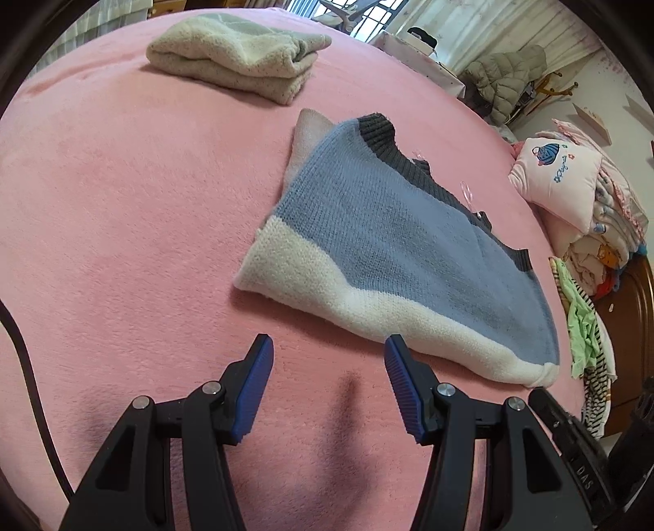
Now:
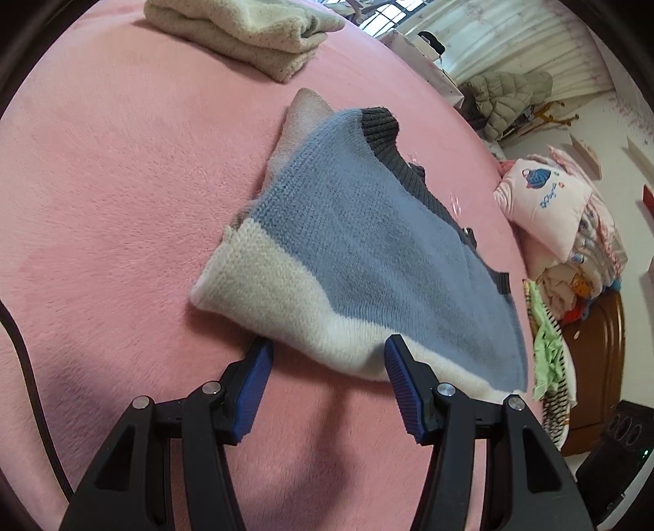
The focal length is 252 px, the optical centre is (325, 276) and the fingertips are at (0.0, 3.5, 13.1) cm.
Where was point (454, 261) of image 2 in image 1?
[464, 241]
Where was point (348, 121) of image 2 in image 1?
[346, 131]
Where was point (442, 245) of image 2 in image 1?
[450, 227]
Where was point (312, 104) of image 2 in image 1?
[314, 122]
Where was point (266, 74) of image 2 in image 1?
[270, 99]
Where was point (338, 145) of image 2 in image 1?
[339, 153]
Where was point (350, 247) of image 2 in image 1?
[359, 234]
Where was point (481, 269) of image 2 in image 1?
[496, 247]
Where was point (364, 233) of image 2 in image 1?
[371, 223]
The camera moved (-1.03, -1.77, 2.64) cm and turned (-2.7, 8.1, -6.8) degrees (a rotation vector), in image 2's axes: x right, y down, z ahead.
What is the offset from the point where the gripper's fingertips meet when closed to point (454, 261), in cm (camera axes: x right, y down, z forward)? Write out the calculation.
Same point in image 1: (464, 241)
Lens distortion: too large to triangulate
Depth by eye: about 21.8 cm
Right of the camera: about 12.3 cm
Down from the camera: about -1.5 cm
Offset = (right, down, depth) - fingertips = (12.3, -1.5, 21.8) - (0.0, 3.5, 13.1) = (12.3, -5.0, 8.7) cm
Between the fingers? no
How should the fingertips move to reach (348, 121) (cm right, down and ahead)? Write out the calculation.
Same point in image 1: (346, 131)
Lens distortion: too large to triangulate
Depth by eye: about 16.9 cm
Right of the camera: about 1.8 cm
Down from the camera: about -12.1 cm
Offset = (right, down, depth) - fingertips = (1.8, -12.1, 16.9) - (0.0, 3.5, 13.1) = (1.8, -15.6, 3.8) cm
Between the fingers? no
